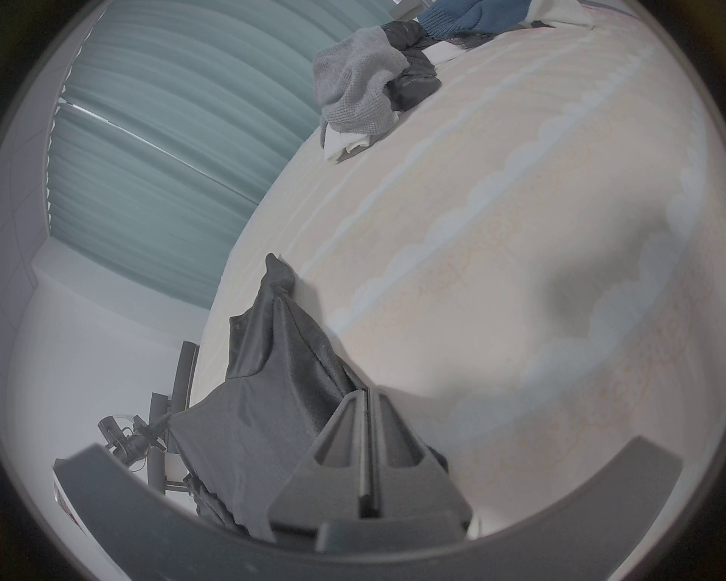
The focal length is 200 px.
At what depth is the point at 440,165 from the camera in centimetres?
10.8

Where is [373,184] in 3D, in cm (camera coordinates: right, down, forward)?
(0.9, -9.1, 15.5)

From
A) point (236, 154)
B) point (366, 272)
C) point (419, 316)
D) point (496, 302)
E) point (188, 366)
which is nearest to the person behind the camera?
point (496, 302)

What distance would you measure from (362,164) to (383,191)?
0.256ft

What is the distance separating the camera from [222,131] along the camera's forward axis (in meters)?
0.91

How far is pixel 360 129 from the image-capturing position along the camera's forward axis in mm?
174

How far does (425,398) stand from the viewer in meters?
0.07

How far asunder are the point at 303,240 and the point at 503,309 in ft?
0.68

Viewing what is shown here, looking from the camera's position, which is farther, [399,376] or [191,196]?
[191,196]

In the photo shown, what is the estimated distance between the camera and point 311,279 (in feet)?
0.54

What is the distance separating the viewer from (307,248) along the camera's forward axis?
7.85 inches

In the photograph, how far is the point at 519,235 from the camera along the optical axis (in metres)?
0.06

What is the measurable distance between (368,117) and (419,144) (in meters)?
0.07

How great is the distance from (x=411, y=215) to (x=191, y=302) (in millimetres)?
2846

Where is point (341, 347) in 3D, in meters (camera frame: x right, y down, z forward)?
(-0.012, 0.033, 0.109)

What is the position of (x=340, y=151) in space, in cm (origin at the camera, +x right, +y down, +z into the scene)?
(-2.8, -17.7, 21.6)

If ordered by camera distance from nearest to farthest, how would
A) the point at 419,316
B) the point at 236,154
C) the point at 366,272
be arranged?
1. the point at 419,316
2. the point at 366,272
3. the point at 236,154

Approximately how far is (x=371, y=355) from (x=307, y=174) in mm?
411

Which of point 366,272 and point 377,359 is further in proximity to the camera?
point 366,272

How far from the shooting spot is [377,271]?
0.373 ft

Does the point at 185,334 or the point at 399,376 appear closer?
the point at 399,376

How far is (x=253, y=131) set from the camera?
976mm

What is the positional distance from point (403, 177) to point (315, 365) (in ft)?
0.47
